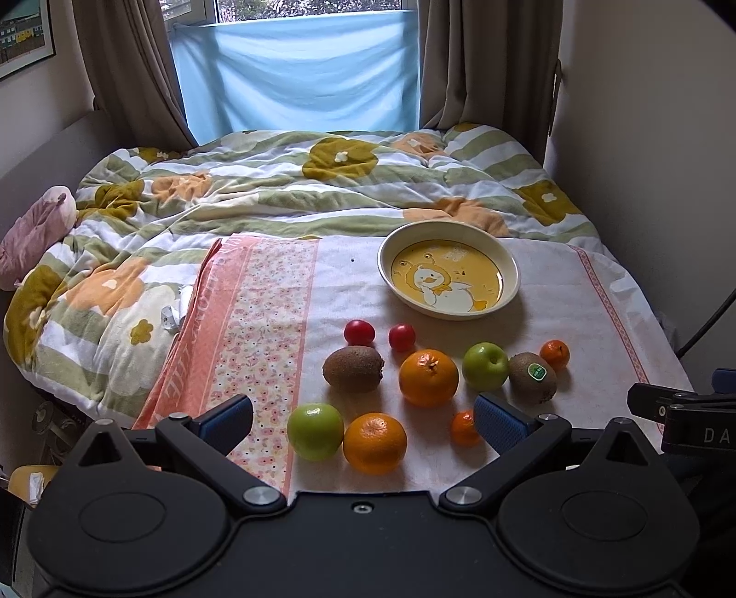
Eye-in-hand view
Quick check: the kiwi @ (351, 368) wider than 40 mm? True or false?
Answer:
True
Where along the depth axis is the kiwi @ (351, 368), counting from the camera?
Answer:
Looking through the camera, the kiwi @ (351, 368) is about 344 mm away.
